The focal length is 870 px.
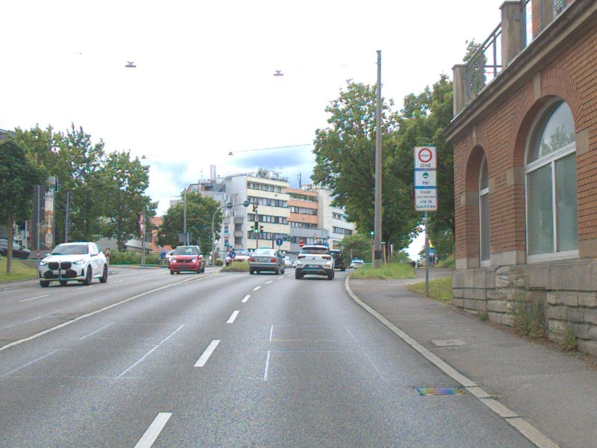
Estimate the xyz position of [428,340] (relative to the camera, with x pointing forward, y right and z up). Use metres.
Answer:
(13.57, 2.04, -1.74)

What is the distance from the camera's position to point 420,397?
869 cm

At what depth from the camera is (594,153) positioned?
11.2 metres

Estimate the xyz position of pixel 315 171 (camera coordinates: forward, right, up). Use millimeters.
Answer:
(56557, 1081, 3243)

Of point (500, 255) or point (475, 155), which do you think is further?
point (475, 155)

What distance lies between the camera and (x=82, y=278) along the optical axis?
1343 inches

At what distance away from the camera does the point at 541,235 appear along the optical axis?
575 inches

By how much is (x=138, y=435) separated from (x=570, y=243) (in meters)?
8.07

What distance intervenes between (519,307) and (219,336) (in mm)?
4891

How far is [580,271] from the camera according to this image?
11509 mm

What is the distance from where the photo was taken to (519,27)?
1544 centimetres

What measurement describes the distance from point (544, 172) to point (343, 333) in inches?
169

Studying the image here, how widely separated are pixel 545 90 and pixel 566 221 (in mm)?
1921

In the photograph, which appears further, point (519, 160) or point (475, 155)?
point (475, 155)

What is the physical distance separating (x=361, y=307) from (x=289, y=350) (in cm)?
870

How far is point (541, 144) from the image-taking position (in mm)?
14520

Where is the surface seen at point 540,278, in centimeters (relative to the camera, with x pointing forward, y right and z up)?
(1331, 373, -80)

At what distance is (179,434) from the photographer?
7023 mm

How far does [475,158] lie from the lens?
18.6m

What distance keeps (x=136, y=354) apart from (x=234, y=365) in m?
1.80

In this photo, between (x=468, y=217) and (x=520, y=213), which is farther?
(x=468, y=217)

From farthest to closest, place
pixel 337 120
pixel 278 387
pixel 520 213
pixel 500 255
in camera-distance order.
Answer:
1. pixel 337 120
2. pixel 500 255
3. pixel 520 213
4. pixel 278 387

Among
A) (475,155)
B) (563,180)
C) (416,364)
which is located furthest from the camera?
(475,155)
